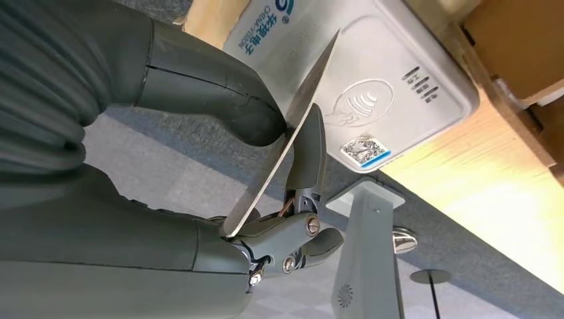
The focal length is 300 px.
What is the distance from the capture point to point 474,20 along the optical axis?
5.83 inches

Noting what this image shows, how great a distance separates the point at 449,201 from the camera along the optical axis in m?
0.278

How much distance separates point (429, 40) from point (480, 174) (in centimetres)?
15.7

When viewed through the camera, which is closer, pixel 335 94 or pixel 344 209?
pixel 335 94

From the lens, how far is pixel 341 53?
0.145 metres

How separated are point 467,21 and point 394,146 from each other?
77mm

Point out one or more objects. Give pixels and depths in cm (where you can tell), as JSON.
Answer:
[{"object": "card reader", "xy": [393, 87], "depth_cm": 15.6}, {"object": "thin ID card", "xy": [293, 133]}]

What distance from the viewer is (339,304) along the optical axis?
52.87 inches

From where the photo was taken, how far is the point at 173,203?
2.010m

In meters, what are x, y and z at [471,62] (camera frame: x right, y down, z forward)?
(0.083, -0.042, 0.129)

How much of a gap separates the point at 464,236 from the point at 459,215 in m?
1.992

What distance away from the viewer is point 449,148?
0.749 feet

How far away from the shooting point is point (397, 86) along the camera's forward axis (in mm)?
155

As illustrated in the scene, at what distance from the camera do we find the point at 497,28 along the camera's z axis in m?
0.133

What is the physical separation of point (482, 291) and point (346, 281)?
2059 millimetres

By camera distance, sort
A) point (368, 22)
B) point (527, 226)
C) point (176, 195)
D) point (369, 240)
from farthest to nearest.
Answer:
point (176, 195) > point (369, 240) > point (527, 226) > point (368, 22)

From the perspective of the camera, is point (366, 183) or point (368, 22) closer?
point (368, 22)

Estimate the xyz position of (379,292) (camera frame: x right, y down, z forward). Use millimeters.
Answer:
(420, 583, 1279)
